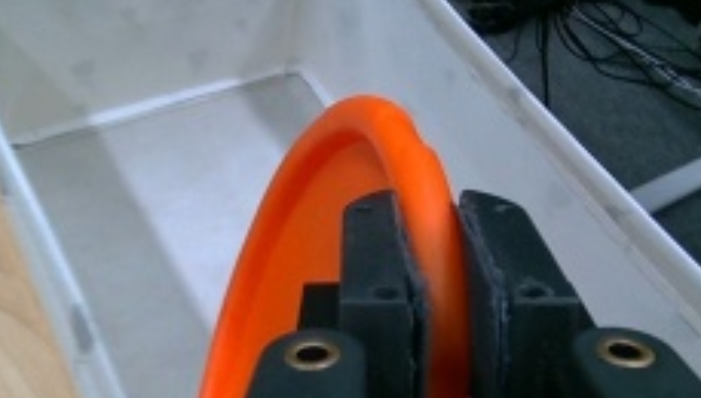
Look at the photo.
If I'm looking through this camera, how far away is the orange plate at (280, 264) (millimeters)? In camera coordinates, the orange plate at (280, 264) has a depth of 214 millimeters.
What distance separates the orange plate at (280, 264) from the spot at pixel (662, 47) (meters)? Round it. The 3D distance between the orange plate at (280, 264) and the spot at pixel (662, 47) comes to 1.96 meters.
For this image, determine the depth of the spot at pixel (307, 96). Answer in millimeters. The camera sees the spot at pixel (307, 96) at a depth of 593 millimeters.
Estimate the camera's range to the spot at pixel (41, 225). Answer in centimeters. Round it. The distance from the camera to the spot at pixel (41, 225) is 26 centimeters.
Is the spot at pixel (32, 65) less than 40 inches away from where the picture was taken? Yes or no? Yes
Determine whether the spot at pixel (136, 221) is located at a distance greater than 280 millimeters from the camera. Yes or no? Yes
